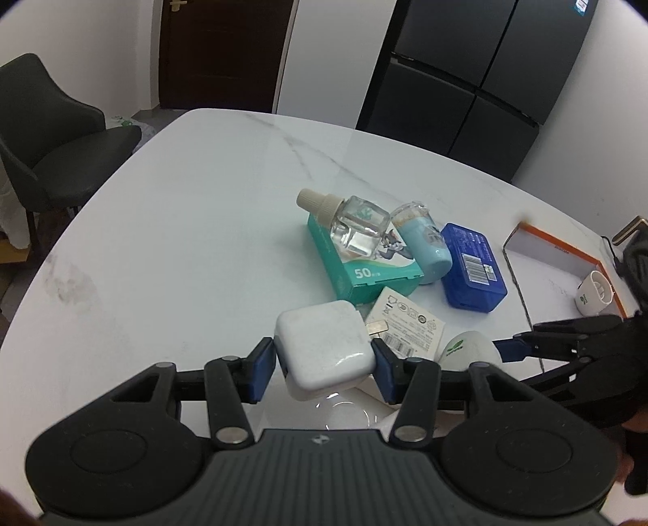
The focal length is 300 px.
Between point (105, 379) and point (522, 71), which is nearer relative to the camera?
point (105, 379)

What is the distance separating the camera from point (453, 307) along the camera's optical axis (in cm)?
27.2

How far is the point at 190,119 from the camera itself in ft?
1.310

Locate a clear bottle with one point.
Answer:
[352, 226]

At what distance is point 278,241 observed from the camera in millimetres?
274

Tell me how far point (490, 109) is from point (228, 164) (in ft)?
4.102

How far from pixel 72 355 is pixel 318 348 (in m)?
0.186

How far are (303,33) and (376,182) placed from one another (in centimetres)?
91.9

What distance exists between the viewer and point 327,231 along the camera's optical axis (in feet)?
0.818

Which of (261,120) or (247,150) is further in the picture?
(261,120)

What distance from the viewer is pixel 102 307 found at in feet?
0.622

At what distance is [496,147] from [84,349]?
1.569 meters

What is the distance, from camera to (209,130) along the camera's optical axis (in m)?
0.385

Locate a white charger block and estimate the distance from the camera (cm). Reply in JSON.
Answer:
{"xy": [324, 347], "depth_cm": 12.8}

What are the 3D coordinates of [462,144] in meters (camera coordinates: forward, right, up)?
(1.196, 0.643, 0.610)

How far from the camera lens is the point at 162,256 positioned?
0.765 ft

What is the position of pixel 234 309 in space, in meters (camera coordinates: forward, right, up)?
(0.220, -0.067, -0.024)

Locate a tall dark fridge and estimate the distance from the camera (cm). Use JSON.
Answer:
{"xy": [477, 69], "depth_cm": 91.1}

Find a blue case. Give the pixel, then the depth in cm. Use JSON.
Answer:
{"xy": [472, 267], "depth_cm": 26.6}

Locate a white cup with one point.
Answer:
(593,294)

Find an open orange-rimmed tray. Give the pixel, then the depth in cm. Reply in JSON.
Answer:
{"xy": [567, 259], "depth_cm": 36.0}

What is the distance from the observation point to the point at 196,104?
73.04 inches

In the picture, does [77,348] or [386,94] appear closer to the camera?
[77,348]
